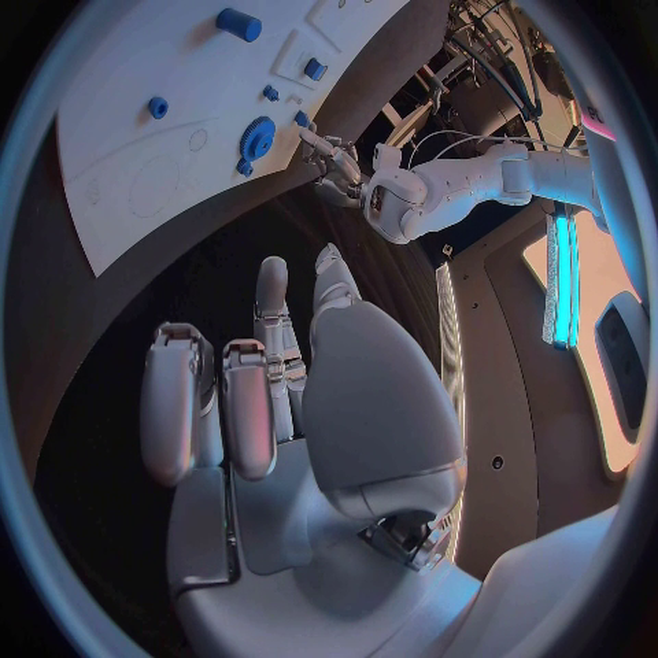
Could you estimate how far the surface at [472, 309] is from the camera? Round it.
Its depth is about 178 centimetres.
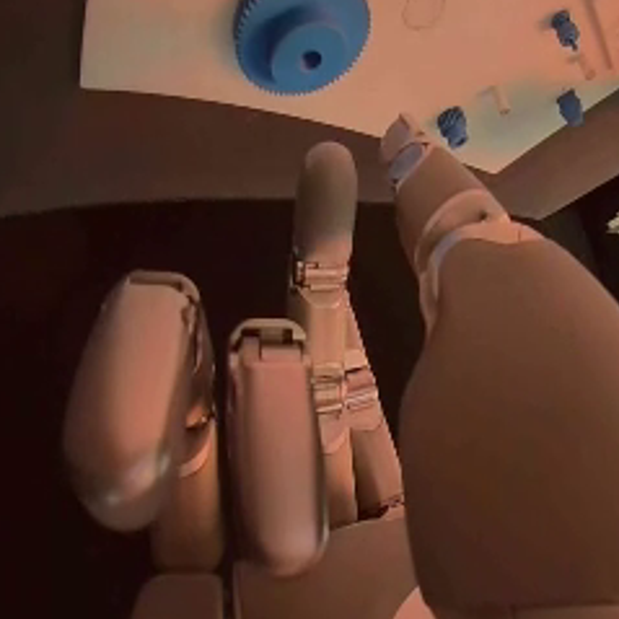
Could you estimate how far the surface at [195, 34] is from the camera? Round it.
Its depth is about 14 centimetres.
